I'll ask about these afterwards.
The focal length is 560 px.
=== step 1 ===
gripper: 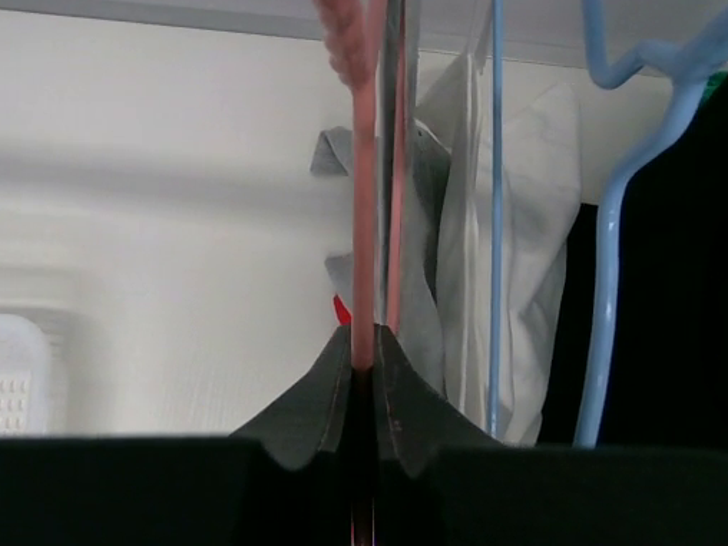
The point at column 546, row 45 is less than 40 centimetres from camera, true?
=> no
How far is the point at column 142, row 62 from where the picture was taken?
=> 56.7 centimetres
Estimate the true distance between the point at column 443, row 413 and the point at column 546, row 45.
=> 56.8 centimetres
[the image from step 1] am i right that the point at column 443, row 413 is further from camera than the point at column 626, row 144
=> no
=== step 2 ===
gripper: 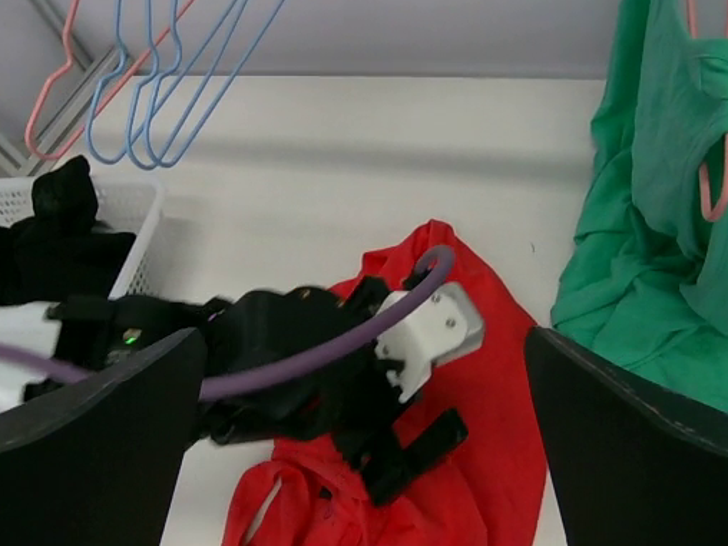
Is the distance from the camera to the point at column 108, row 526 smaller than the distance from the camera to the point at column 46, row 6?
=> yes
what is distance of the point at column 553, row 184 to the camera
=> 66.4 centimetres
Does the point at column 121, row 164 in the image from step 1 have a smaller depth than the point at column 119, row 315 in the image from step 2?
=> no
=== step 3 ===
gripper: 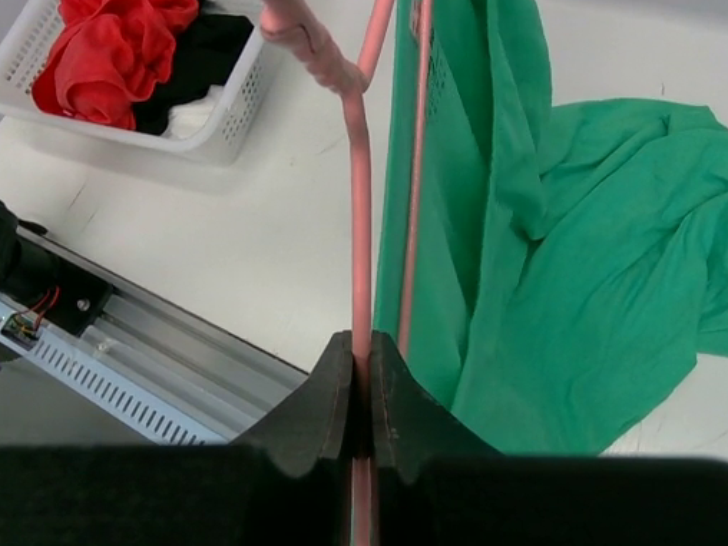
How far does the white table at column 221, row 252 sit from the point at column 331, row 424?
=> 56.6 centimetres
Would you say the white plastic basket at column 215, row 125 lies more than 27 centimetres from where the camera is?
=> yes
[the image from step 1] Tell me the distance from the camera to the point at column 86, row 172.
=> 54.3 centimetres
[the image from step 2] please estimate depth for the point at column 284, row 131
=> 83.1 centimetres
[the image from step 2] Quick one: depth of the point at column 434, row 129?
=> 76.0 centimetres
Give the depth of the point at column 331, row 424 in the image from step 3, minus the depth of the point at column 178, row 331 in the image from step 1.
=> -42.5 centimetres
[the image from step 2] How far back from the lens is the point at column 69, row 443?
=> 8.5 centimetres
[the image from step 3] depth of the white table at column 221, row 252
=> 62.6 centimetres
